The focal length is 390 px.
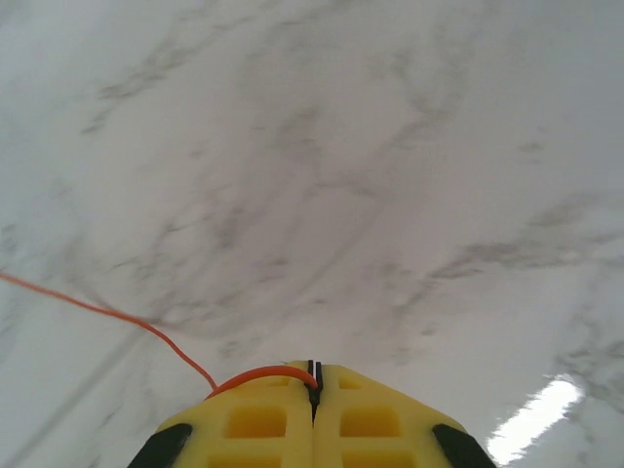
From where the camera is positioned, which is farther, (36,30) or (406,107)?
(36,30)

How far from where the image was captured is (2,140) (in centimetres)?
20.1

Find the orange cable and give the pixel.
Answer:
[117,317]

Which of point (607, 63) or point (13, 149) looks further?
point (13, 149)

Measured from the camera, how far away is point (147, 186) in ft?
0.593

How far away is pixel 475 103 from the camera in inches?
6.03

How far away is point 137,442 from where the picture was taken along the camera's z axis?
0.171m

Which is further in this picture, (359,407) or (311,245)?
(311,245)

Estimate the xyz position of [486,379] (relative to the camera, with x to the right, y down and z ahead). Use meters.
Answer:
(0.065, 0.054, 0.144)

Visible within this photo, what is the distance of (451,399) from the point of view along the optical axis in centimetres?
14.6

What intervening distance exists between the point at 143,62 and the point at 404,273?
0.522ft

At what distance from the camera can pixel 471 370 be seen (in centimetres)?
14.5

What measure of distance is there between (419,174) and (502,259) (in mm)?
46

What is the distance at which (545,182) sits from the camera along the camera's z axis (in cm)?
14.5

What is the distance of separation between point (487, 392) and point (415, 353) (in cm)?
2.9

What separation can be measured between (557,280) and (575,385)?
0.125ft

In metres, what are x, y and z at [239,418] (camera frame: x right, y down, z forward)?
(-0.014, 0.034, 0.072)

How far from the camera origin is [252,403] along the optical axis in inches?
2.83
